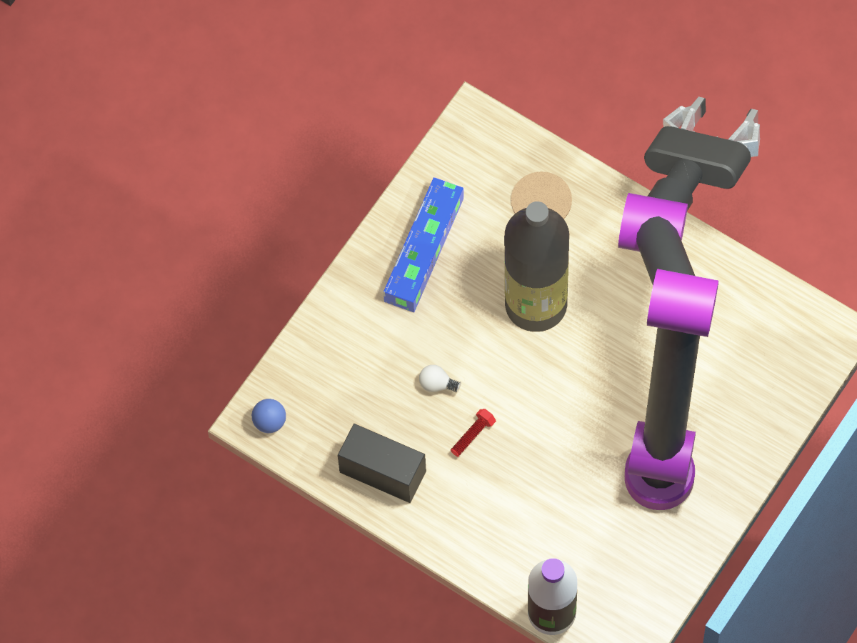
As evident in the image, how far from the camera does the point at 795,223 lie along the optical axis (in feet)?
20.320

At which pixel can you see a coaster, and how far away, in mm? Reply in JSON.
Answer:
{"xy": [542, 191], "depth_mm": 5259}

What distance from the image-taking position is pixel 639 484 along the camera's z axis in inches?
198.90

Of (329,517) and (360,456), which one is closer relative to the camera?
(360,456)

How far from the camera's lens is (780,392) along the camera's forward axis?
5137 mm

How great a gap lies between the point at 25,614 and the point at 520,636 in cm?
79.8

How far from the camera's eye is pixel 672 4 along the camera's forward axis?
635.7 centimetres

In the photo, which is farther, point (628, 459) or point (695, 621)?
point (695, 621)

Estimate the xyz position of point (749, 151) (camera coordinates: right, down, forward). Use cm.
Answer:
(43.1, -22.8, 496.5)

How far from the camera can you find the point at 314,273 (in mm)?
6177

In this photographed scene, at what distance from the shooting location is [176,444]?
6.065 m

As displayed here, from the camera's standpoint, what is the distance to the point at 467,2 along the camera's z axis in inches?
250.70

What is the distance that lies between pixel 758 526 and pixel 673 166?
1.192 meters

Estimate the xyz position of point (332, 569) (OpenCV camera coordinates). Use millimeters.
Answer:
(-155, 400, 5976)

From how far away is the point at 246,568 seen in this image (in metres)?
5.980

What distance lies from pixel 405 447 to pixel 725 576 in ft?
3.520

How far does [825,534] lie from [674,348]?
13.84 inches

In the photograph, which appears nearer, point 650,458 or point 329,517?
point 650,458

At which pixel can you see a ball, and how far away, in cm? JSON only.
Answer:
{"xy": [268, 416], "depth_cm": 509.1}
